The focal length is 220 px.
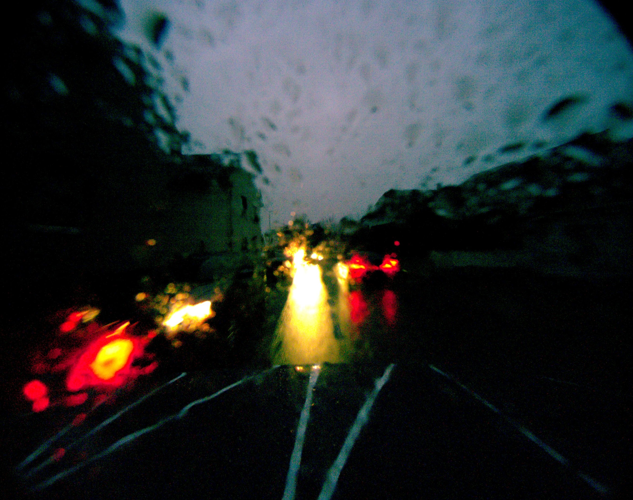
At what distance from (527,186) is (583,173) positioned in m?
2.63

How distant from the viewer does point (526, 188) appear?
16106 mm

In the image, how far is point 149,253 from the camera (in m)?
7.54

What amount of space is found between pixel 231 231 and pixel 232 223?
46 cm

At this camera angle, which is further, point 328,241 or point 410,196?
point 328,241

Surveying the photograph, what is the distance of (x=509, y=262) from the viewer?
32.4ft

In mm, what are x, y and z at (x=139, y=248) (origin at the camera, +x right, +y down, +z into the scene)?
(-5696, -138, 7098)

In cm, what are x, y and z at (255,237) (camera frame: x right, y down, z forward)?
(-515, -121, 1834)

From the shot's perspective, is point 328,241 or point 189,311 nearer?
point 189,311

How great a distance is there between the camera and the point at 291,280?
40.6 feet

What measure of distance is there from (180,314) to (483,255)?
1168 cm

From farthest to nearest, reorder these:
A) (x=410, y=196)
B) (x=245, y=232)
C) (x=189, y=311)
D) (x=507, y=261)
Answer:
(x=410, y=196) > (x=245, y=232) > (x=507, y=261) > (x=189, y=311)

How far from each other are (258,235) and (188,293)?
54.0ft

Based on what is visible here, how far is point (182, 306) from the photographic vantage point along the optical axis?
294 centimetres

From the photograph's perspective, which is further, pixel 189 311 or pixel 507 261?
pixel 507 261

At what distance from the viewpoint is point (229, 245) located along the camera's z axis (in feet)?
42.8

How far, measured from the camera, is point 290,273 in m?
13.6

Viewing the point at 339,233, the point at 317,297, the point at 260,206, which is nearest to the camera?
the point at 317,297

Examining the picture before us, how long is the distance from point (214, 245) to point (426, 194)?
3288 centimetres

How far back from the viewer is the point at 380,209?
1348 inches

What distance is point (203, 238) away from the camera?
13037mm

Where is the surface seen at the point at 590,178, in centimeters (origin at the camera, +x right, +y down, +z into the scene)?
(1640, -442, 1336)

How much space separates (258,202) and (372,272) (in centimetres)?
1475
